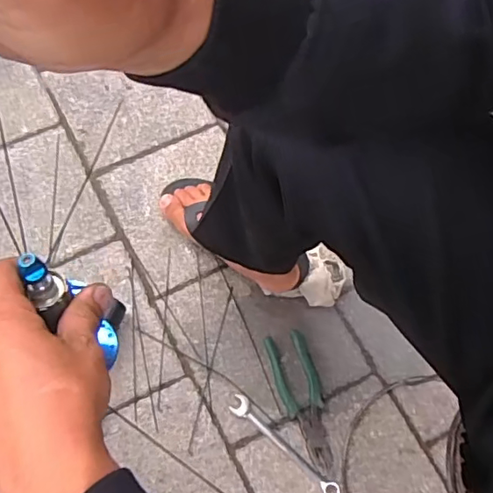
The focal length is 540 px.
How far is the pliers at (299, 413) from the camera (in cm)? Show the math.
Edge pixels: (291, 335), (334, 465)
Real size across the line of sight ≈ 20.1 cm
Apparent size = √((334 - 291)² + (465 - 335)²) = 137 px
Distance = focal length × real size / apparent size = 540 × 20.1 / 137 = 79.2 cm
